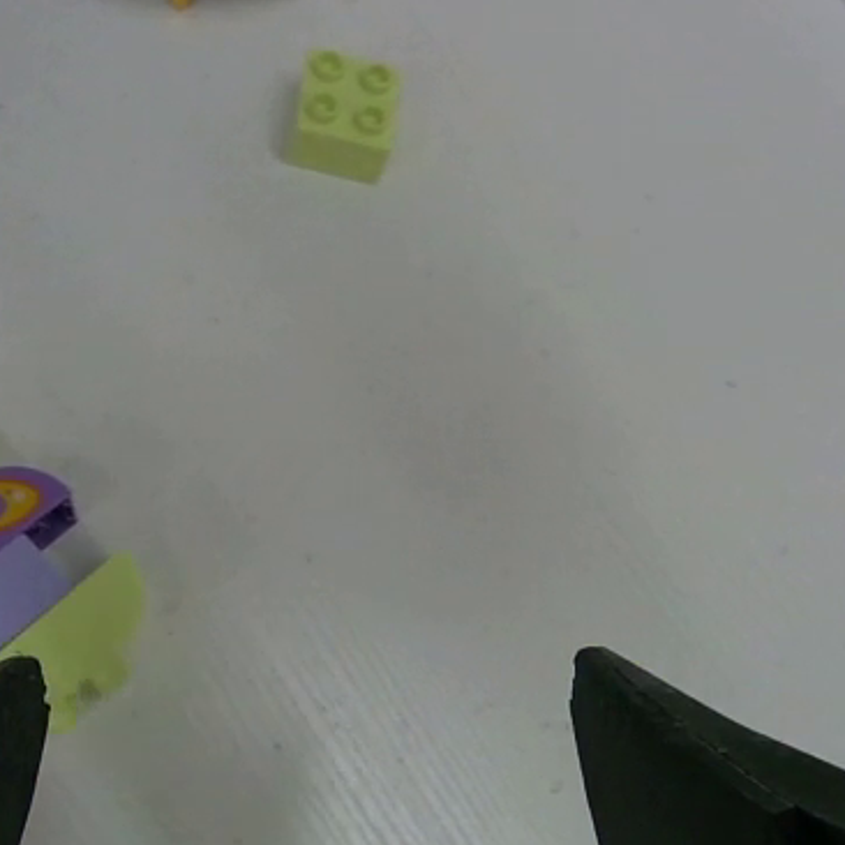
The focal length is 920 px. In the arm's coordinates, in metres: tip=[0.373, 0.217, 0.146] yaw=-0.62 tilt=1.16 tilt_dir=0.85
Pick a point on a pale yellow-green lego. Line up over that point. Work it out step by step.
Pale yellow-green lego: at (342, 135)
Spot straight below the gripper: (226, 736)
Error right in the picture ≈ 0.029 m
Error up in the picture ≈ 0.187 m
Picture right, in the arm's axes = (cos(yaw), sin(yaw)) = (cos(-0.62), sin(-0.62)) = (0.814, -0.581)
Picture up, in the arm's axes = (-sin(yaw), cos(yaw)) = (0.581, 0.814)
Move = error right × picture right + error up × picture up = 0.029 × (0.814, -0.581) + 0.187 × (0.581, 0.814) = (0.132, 0.135) m
Target = tip + move = (0.373, 0.217) + (0.132, 0.135) = (0.505, 0.352) m
Distance to move = √(0.132² + 0.135²) = 0.189 m
Lined up already (within 0.02 m)? 0.189 ≥ 0.02, so no
